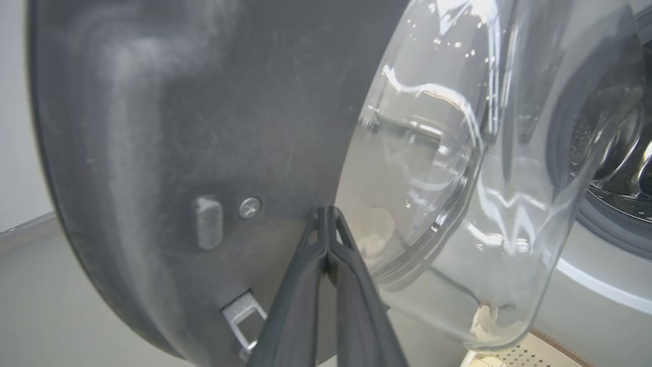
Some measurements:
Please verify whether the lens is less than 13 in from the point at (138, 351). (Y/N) N
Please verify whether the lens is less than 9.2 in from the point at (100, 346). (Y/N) N
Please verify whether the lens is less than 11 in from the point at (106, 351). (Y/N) N
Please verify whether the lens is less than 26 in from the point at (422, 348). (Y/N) Y
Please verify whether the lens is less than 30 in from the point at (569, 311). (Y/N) Y
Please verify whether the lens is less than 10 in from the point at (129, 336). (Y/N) N
